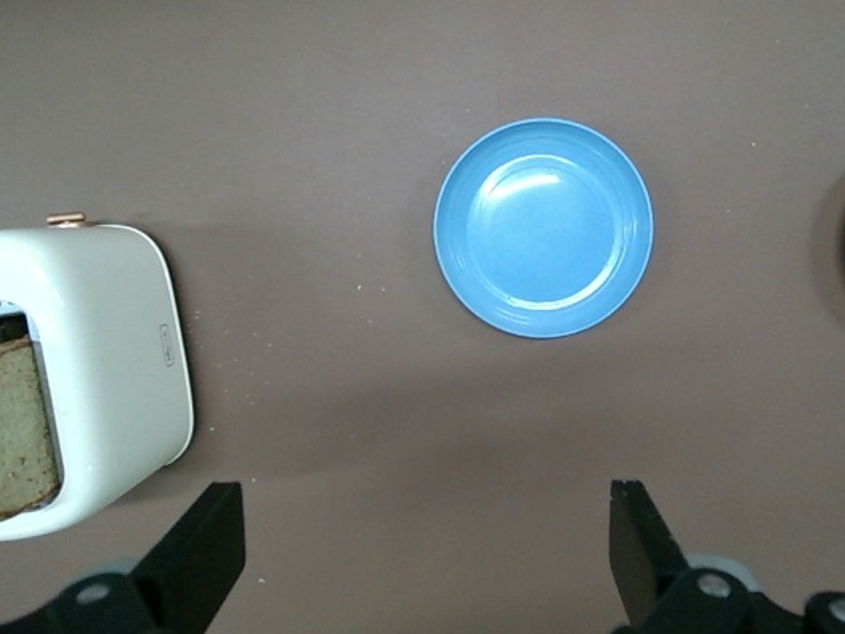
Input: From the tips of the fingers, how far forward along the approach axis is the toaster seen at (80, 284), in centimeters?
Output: 29.6 cm
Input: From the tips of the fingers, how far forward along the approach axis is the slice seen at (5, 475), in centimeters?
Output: 22.5 cm
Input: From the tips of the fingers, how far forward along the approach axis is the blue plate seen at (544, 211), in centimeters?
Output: 42.3 cm
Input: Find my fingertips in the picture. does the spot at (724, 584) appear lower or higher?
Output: lower
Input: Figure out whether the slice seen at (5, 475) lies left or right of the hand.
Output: left
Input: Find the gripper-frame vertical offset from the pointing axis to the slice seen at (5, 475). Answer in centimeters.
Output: down 9.8 cm
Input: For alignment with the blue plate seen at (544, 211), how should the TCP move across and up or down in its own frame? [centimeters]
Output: right 7.9 cm; up 7.0 cm
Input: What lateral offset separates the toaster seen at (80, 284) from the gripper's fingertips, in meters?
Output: left 0.279 m
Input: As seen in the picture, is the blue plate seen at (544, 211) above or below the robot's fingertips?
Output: above
